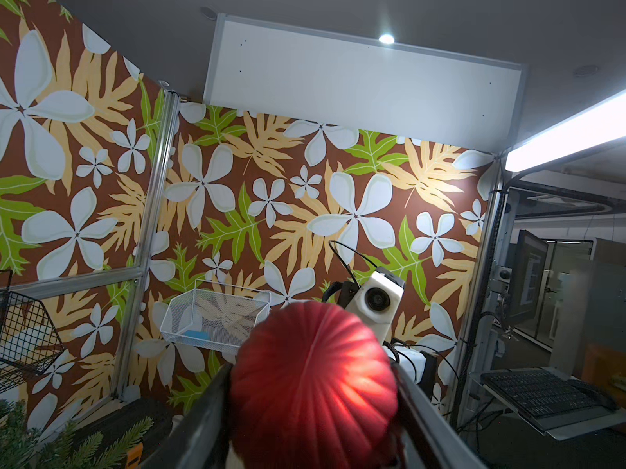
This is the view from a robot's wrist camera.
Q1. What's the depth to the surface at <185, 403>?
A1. Approximately 876mm.

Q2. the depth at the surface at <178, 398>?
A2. Approximately 879mm.

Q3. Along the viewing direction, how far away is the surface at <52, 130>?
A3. Approximately 547mm.

